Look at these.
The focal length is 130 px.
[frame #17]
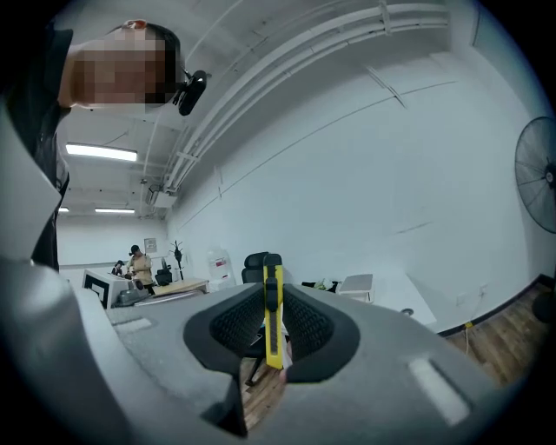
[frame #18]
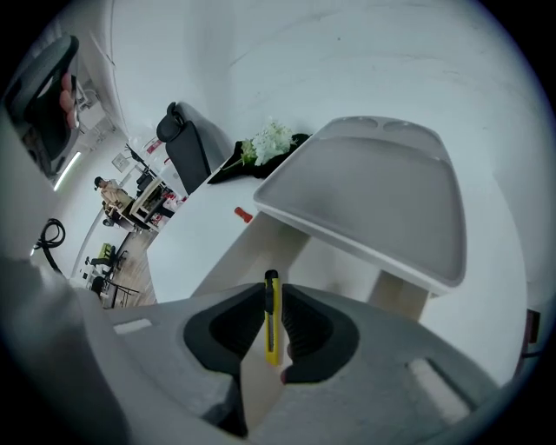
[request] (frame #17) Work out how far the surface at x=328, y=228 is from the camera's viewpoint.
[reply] 42.7 in
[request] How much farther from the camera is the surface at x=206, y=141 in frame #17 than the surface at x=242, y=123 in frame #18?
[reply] 41.7 in
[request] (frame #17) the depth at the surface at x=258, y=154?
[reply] 60.2 in
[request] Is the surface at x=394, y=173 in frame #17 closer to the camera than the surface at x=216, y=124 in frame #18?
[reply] No
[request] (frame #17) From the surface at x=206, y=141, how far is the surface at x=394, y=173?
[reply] 83.6 in
